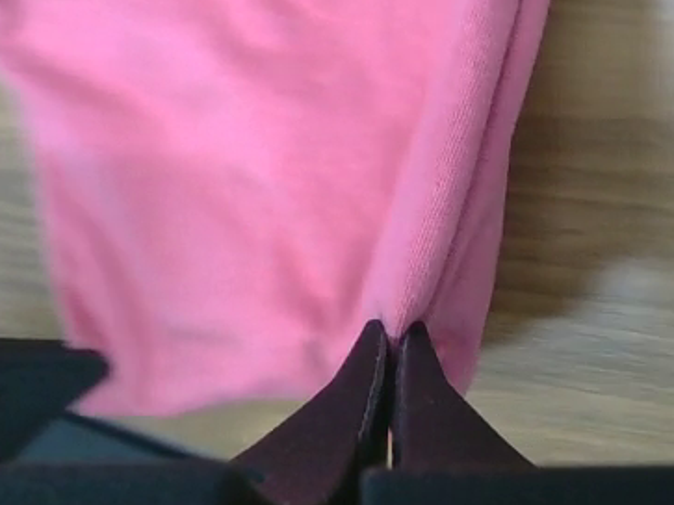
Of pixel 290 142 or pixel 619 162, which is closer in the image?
pixel 619 162

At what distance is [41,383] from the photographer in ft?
0.916

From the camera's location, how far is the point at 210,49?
248mm

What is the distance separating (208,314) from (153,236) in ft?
0.126

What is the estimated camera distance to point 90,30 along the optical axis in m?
0.284

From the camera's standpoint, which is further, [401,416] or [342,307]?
[342,307]

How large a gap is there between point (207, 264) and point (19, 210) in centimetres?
14.1

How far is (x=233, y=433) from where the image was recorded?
0.306 m

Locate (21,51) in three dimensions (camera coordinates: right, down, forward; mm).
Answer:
(-126, -81, 307)

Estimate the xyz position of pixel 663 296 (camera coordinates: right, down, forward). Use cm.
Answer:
(8.7, 1.2, 18.5)

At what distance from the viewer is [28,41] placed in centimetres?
30.6

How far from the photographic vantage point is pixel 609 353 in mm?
198

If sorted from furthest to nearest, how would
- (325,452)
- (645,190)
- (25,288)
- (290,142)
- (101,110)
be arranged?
(25,288) > (101,110) > (290,142) > (645,190) > (325,452)

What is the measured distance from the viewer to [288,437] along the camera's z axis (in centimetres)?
9.0

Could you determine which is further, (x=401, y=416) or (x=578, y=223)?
(x=578, y=223)

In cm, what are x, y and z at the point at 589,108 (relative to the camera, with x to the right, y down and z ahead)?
(6.7, -3.8, 18.6)

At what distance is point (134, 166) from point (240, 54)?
71 millimetres

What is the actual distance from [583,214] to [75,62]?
20.6 centimetres

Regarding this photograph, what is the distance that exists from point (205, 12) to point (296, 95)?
46 millimetres

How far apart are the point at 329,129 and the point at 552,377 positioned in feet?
0.333

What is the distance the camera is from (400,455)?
83mm

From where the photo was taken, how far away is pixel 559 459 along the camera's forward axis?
0.216 meters

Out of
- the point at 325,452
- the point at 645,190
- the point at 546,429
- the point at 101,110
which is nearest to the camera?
the point at 325,452
